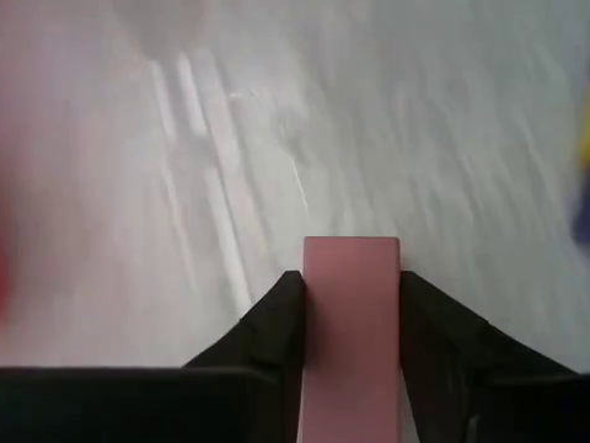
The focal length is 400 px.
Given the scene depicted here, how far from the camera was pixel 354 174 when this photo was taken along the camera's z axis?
12.8 cm

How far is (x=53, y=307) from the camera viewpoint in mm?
131

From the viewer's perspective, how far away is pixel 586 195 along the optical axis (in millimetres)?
113

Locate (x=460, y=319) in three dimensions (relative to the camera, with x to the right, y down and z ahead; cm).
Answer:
(3.2, 1.9, 7.6)

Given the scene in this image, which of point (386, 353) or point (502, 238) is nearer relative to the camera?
point (386, 353)

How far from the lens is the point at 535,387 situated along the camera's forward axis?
0.043 m

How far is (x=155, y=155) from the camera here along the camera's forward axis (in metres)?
0.139

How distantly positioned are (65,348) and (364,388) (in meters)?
0.098

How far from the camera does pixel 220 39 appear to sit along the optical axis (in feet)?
0.479

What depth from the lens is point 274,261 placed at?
0.409 feet

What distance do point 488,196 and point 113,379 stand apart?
0.379ft

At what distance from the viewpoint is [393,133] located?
129 mm

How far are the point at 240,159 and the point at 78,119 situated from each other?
0.064 metres

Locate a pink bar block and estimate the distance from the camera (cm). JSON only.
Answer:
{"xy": [352, 266], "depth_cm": 9.3}

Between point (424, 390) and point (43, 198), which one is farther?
point (43, 198)

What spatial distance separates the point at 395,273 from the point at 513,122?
2.81 inches

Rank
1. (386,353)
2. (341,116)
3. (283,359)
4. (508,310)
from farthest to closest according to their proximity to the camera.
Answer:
(341,116), (508,310), (386,353), (283,359)

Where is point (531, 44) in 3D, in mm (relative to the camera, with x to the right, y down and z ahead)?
(78, -58, 130)
